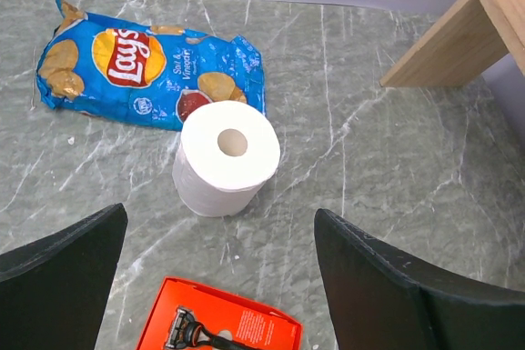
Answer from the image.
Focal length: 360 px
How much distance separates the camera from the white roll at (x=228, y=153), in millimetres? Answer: 410 mm
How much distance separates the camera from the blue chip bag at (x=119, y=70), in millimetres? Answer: 467 mm
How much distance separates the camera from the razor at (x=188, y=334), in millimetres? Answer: 385 mm
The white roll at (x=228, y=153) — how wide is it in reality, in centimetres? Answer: 14.2 cm
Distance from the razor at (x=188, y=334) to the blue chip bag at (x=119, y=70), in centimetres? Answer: 33.6 cm
